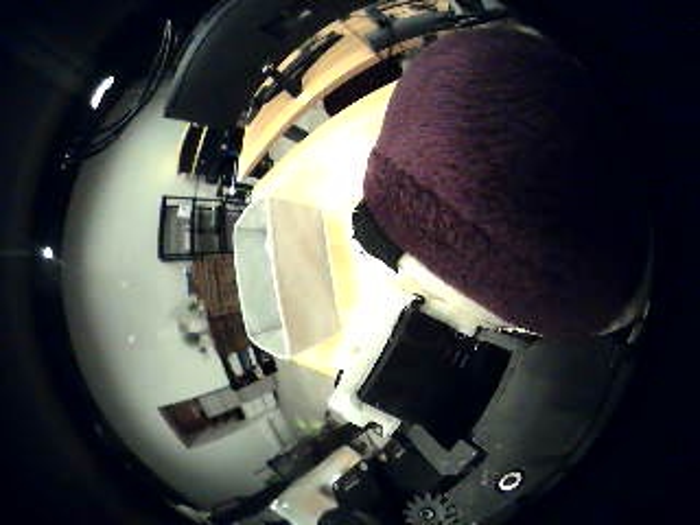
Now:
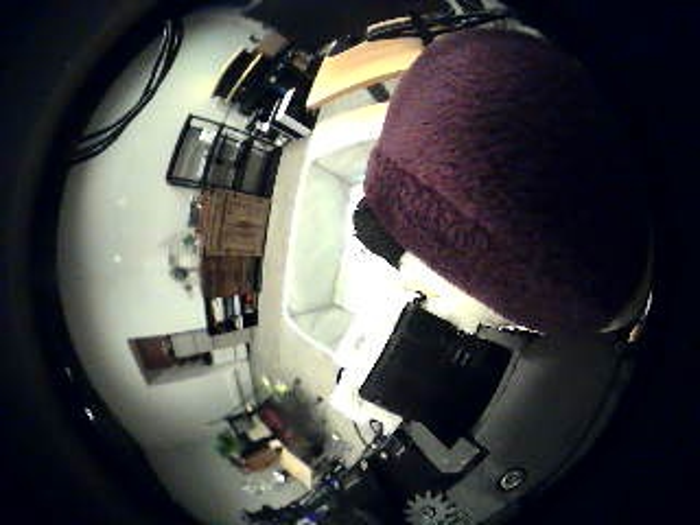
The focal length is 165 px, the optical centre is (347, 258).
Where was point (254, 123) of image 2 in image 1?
[222, 189]
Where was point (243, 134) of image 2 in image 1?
[215, 201]
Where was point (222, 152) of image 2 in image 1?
[201, 222]
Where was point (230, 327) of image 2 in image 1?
[252, 378]
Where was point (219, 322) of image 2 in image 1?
[240, 376]
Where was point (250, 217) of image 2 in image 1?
hidden
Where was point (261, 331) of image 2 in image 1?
[282, 376]
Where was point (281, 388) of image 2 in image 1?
[316, 425]
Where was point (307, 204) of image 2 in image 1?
[241, 257]
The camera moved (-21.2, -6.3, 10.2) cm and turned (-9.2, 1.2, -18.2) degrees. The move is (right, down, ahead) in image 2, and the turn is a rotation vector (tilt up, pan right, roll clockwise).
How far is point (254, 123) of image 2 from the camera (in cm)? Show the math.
Same point in image 1: (222, 189)
Lens distortion: too large to triangulate
Estimated depth ≈ 156.6 cm
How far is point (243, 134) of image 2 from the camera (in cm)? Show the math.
Same point in image 1: (215, 201)
Lens distortion: too large to triangulate
Estimated depth ≈ 163.3 cm
